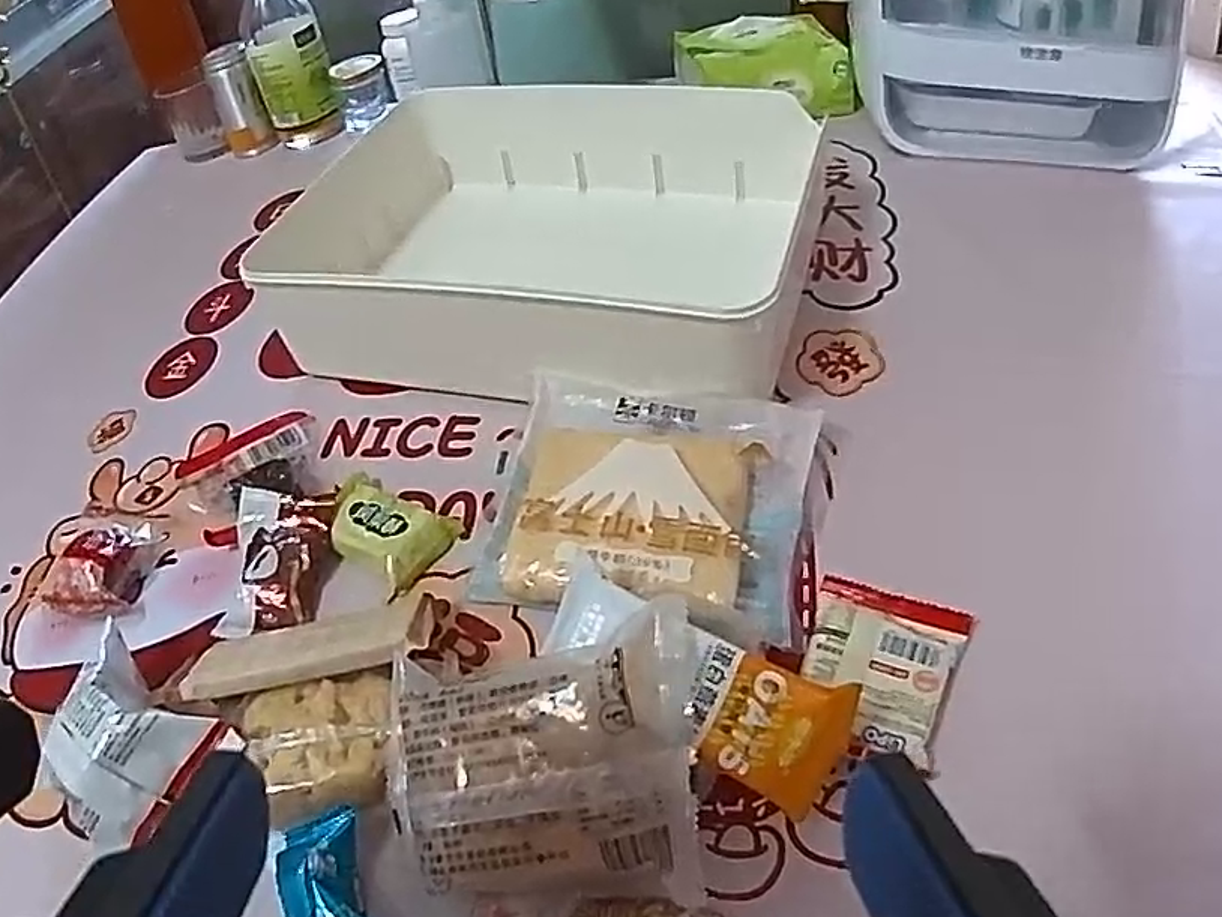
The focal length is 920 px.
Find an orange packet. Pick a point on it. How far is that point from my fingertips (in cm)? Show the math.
Where the fingertips would meet: pixel (559, 768), depth ≈ 12.9 cm
Orange packet: pixel (778, 733), depth ≈ 30.3 cm
Forward = object depth - fingertip depth = 30.3 - 12.9 = 17.4 cm
Right of the fingertips ≈ 7.7 cm
Down from the fingertips ≈ 3.8 cm
Total distance = √(forward² + right² + down²) = √(17.4² + 7.7² + 3.8²) = 19.4 cm
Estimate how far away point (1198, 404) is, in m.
0.42
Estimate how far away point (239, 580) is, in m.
0.46
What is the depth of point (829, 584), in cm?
38.7
